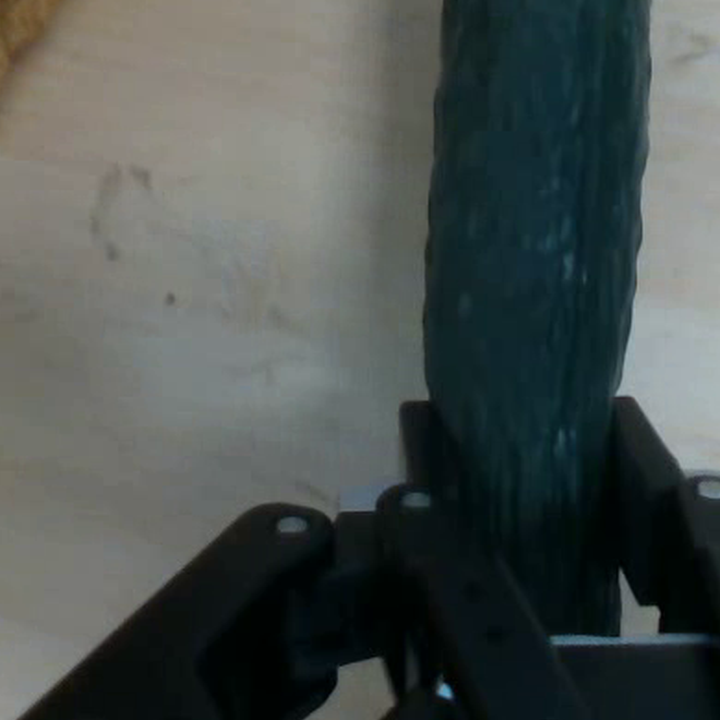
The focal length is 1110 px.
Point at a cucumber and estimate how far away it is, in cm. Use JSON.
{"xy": [547, 6], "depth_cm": 17.4}
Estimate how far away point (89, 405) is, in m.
0.243
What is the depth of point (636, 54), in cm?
17.8
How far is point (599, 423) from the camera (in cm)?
17.9
